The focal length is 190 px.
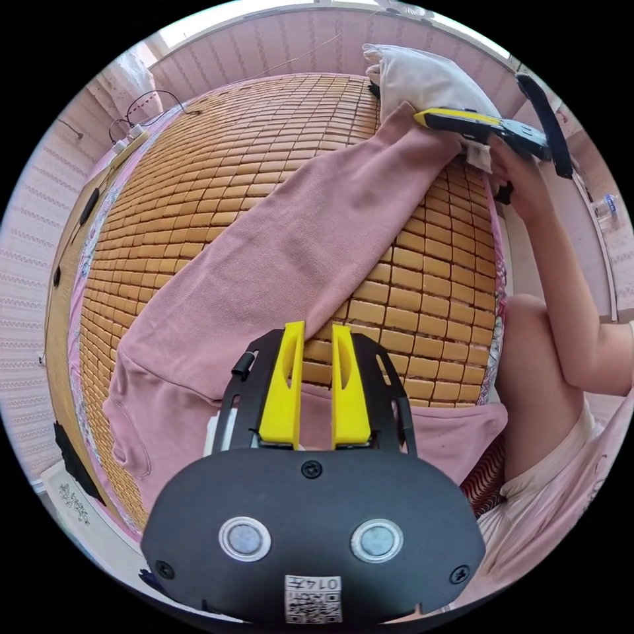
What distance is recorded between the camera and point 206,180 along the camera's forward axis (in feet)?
0.847

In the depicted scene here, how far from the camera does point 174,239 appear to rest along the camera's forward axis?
10.08 inches

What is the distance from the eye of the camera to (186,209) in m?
0.257

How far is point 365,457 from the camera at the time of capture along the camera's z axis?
4.9cm

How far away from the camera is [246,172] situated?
25.4 cm

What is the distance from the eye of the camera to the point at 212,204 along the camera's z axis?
0.253m

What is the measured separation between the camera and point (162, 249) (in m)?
0.257

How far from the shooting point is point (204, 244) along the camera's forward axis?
24.9 centimetres
